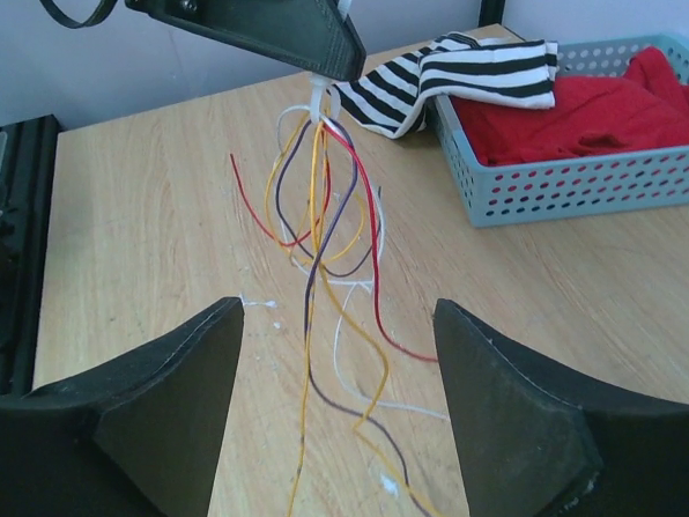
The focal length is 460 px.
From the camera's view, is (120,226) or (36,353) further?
(120,226)

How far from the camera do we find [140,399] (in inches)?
2.96

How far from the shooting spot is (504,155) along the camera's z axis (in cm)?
46.3

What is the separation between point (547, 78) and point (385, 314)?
1.017 feet

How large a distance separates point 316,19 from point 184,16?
0.05 meters

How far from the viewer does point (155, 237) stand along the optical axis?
0.48 metres

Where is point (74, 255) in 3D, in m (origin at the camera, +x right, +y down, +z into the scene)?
(-0.283, -0.004, 0.477)

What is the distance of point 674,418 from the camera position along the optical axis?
4.3 centimetres

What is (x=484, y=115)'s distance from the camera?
19.22 inches

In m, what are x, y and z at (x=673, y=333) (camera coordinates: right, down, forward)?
(0.269, 0.061, 0.363)

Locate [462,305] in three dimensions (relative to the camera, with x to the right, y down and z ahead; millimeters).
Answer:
(104, 42, 399)

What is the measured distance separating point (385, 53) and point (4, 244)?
0.57 meters

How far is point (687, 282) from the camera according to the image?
1.292 ft

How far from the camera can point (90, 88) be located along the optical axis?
2.186 feet

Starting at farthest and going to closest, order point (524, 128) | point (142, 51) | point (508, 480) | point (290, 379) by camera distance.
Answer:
point (142, 51) → point (524, 128) → point (290, 379) → point (508, 480)

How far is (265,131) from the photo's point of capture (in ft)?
1.96

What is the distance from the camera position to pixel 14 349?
0.40 meters

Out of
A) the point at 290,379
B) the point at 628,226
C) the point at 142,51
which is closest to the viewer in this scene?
the point at 290,379

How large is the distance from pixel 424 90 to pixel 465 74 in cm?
5.3

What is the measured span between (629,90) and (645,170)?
129 mm

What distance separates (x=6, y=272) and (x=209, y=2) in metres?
0.40

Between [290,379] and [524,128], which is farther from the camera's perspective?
[524,128]

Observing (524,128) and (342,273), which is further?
(524,128)
